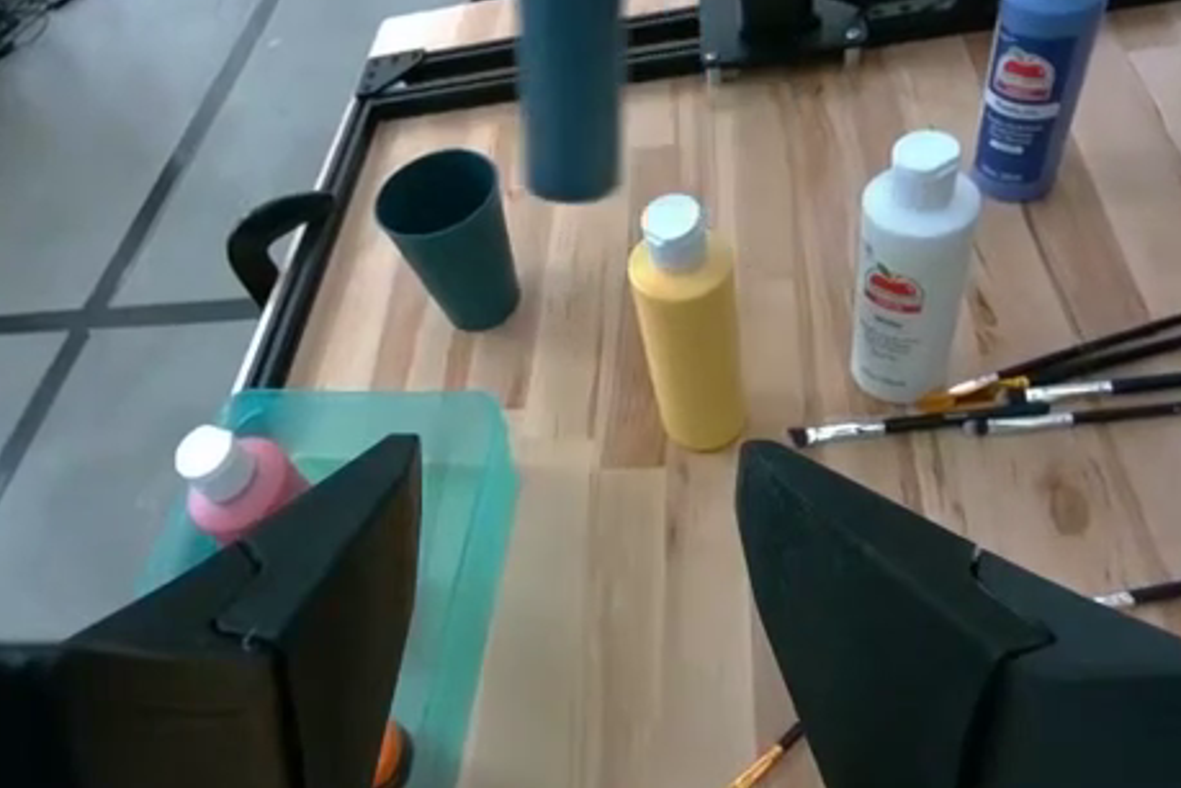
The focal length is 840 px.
Starting at the dark round cup located at <456, 240> in the picture, would you move down or up to reach the grey-blue paint bottle located at <575, 37>?
Answer:
up
Is the dark round cup located at <456, 240> narrow enough to fit in a gripper that opens to 4cm? Yes or no?
Answer:
no
